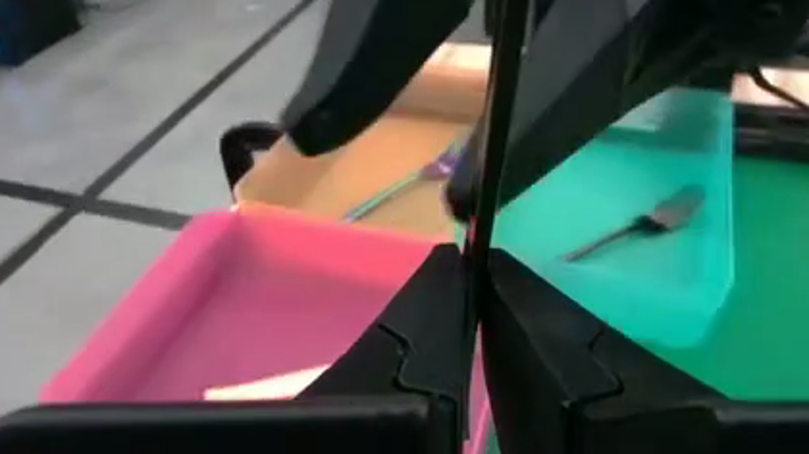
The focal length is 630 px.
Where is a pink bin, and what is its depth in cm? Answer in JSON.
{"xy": [268, 285], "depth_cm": 50.2}
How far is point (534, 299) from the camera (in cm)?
8.4
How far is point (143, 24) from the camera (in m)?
3.220
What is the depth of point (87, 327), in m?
1.598
